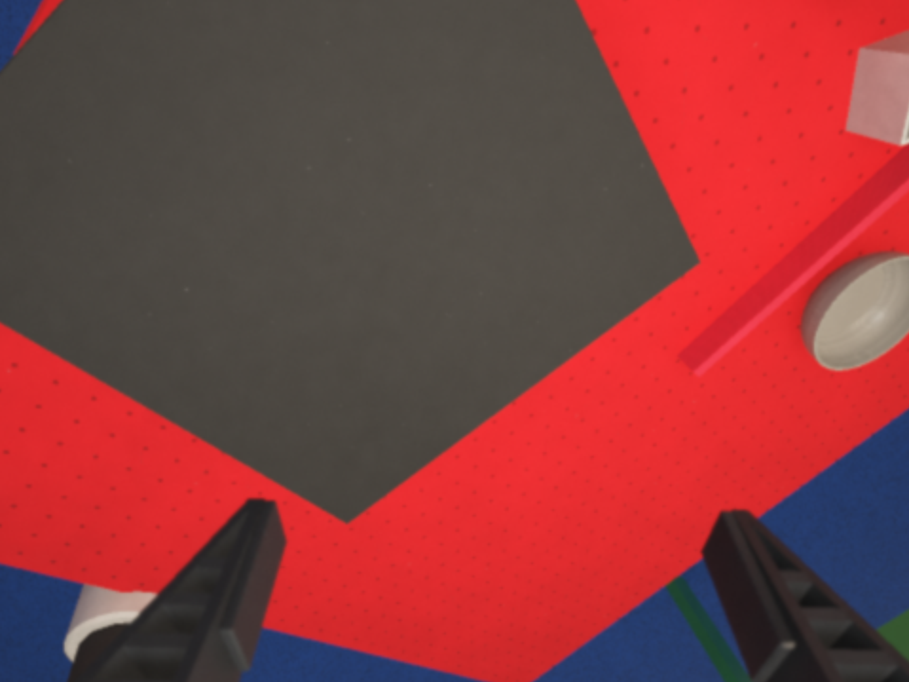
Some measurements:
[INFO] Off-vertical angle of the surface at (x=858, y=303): 89°
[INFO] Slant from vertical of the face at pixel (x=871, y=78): 0°
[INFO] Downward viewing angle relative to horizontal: 55°
